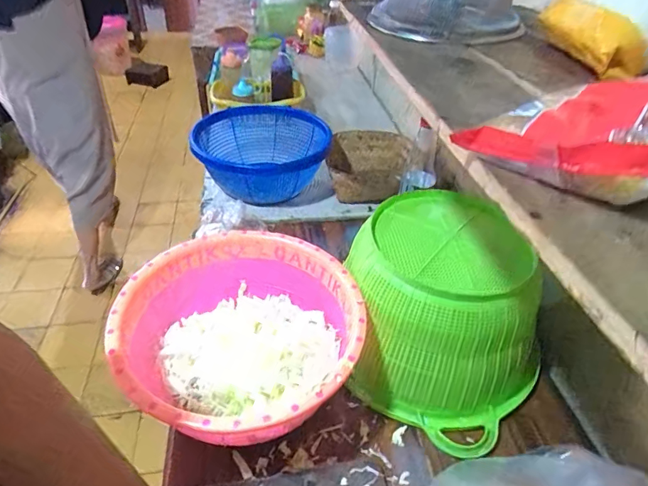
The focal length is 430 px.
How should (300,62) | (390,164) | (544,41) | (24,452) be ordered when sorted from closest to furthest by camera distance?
(24,452) → (544,41) → (390,164) → (300,62)

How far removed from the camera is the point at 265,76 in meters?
1.31

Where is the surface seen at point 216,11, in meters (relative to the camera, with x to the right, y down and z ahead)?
(-0.609, -1.318, 2.430)

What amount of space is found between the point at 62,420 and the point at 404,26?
52.4 cm

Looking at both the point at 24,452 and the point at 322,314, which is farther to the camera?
the point at 322,314

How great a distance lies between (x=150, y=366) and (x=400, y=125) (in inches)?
43.13

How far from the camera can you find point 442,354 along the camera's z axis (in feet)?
1.82

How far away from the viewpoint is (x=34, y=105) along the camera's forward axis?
1318mm

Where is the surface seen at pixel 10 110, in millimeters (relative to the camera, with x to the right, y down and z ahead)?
(-1004, -426, 1361)

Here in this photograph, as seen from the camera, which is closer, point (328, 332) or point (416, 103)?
point (416, 103)

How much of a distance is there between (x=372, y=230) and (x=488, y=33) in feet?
0.92

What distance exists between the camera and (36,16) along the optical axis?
1.25 metres

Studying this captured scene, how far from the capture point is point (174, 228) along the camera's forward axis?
6.612 feet

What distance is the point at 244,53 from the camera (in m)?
1.30

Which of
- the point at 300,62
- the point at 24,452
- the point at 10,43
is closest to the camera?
the point at 24,452

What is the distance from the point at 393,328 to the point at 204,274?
13.10 inches

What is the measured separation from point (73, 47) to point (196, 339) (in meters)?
1.21

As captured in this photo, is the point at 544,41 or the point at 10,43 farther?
the point at 10,43

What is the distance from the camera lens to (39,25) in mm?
1265

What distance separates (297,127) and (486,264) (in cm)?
62.8

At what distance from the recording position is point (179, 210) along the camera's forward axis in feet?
6.73

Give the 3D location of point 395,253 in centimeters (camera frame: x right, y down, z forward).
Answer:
(10.0, 1.5, 60.1)

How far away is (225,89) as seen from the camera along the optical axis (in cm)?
138.5
